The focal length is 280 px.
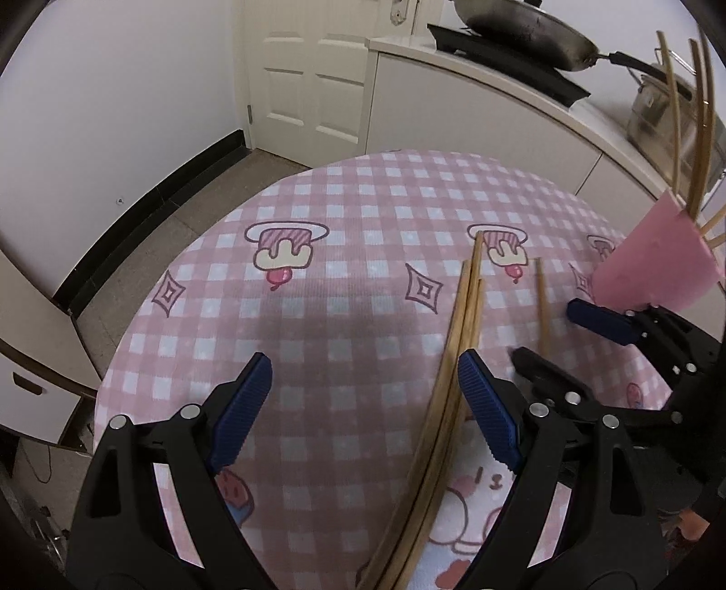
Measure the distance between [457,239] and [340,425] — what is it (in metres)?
0.14

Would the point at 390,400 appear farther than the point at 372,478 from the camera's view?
Yes

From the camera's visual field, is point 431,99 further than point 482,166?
Yes

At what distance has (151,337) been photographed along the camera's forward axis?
122 mm

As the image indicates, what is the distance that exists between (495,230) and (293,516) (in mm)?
219

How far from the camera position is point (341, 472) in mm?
102

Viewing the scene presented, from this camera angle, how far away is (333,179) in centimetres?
20.6

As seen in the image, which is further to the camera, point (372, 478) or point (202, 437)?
point (372, 478)

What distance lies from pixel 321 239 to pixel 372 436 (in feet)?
0.38

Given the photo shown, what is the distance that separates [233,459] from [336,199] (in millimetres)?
170

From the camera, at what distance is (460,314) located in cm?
14.8

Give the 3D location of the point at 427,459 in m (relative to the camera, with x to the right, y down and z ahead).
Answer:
(0.028, 0.081, 0.106)

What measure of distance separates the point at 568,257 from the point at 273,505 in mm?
261

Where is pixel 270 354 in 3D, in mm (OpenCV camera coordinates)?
(-47, 37, 129)

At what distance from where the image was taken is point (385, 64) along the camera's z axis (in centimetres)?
35.0

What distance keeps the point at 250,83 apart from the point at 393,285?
4.742 feet

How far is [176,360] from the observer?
11.9 cm

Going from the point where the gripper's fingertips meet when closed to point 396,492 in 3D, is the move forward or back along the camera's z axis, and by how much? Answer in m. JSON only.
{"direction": "back", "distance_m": 0.032}

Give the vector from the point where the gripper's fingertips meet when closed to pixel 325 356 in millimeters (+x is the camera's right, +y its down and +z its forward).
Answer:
(-19, 2, 2)

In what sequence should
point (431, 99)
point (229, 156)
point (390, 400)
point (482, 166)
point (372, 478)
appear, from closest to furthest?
point (372, 478) → point (390, 400) → point (482, 166) → point (431, 99) → point (229, 156)

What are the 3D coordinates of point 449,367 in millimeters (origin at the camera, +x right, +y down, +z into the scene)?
(42, 44, 132)

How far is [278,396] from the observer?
0.12 m

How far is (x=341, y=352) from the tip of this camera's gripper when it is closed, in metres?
0.01

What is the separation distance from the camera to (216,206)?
3.736 ft

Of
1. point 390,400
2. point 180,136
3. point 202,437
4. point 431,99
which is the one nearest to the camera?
point 202,437

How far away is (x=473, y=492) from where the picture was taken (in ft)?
0.32

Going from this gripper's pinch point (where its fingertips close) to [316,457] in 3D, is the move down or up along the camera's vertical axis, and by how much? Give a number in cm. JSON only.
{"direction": "down", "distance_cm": 4.4}
